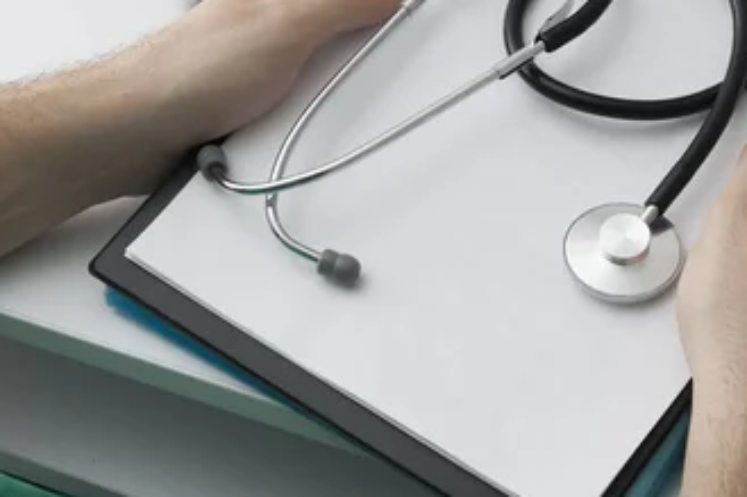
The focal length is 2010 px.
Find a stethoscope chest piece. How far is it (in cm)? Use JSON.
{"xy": [623, 253], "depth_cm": 86.3}
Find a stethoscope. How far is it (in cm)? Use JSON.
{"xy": [611, 228], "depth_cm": 87.1}
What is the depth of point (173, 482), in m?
1.001
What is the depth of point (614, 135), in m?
0.905
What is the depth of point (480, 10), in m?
0.949
